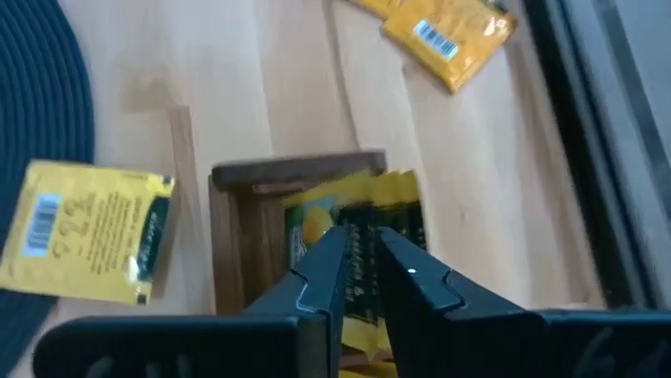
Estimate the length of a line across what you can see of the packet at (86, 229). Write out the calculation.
True size ~ 6.5 cm
Edge pixels: (77, 298), (95, 166)
Size in the image = sqrt((95 - 77)**2 + (298 - 166)**2) = 133 px
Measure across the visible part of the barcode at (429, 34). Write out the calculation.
True size ~ 3.1 cm
Edge pixels: (416, 24), (454, 54)
Size in the image = sqrt((454 - 416)**2 + (54 - 24)**2) = 48 px
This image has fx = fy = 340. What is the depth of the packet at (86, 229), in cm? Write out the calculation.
Distance from the camera = focal length * true size / size in the image = 340 * 6.5 / 133 = 16.6 cm
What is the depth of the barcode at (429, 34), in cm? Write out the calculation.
Distance from the camera = focal length * true size / size in the image = 340 * 3.1 / 48 = 22.0 cm
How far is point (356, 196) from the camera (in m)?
0.131
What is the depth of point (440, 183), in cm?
20.7
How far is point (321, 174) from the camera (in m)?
0.134
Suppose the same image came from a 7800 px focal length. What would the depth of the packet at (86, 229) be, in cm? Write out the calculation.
Distance from the camera = focal length * true size / size in the image = 7800 * 6.5 / 133 = 381.2 cm
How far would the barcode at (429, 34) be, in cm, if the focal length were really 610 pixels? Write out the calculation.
Distance from the camera = focal length * true size / size in the image = 610 * 3.1 / 48 = 39.4 cm
